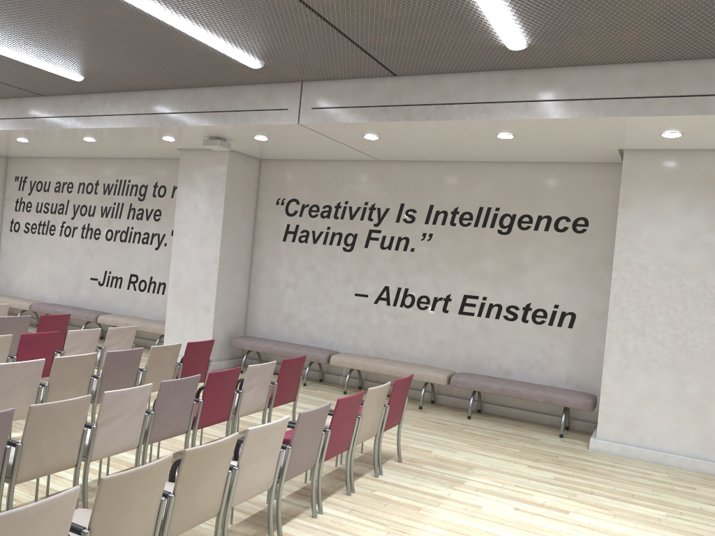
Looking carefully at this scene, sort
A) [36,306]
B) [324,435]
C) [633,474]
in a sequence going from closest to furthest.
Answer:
[324,435]
[633,474]
[36,306]

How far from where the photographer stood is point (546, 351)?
831cm

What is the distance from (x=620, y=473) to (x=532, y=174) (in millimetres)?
3994

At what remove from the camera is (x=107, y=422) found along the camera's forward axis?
434 cm

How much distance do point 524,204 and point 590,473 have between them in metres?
3.69

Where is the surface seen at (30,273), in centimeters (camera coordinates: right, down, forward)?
(-689, 11, 1305)

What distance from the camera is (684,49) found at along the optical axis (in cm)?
529

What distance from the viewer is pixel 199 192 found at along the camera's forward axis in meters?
9.97

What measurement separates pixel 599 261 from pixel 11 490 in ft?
22.7

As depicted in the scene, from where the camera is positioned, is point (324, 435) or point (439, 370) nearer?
point (324, 435)

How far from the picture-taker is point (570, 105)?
19.6ft

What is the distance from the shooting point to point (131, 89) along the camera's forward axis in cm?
849

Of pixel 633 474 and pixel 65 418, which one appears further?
pixel 633 474

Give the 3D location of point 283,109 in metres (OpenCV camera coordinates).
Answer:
(-0.89, -1.93, 7.51)

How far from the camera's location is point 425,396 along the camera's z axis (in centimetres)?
899

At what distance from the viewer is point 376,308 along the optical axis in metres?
9.45

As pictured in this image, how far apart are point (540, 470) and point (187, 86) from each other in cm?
627

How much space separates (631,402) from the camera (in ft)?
23.1

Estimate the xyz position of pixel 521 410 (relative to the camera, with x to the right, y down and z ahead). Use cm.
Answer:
(222, 192, 837)

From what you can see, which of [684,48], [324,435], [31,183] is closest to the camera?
[324,435]

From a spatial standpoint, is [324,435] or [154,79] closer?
[324,435]

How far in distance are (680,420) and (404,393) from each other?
3.28 meters

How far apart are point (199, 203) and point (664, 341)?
6959mm
